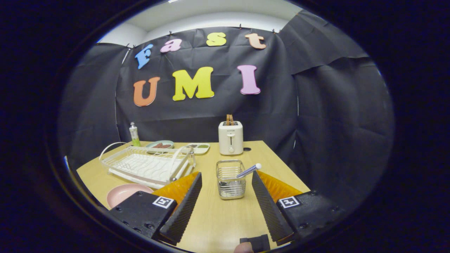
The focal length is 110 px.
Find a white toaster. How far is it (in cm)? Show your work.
Position in the image: (230, 132)
Edge pixels: (218, 138), (243, 137)
Apparent size = √((243 - 218)² + (138 - 137)²) = 25 px
Physical size ≈ 11.7 cm
Distance = focal length · physical size / apparent size = 110 · 11.7 / 25 = 51.5 cm
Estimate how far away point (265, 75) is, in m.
0.801
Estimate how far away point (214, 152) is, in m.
0.600
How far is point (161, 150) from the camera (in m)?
0.467
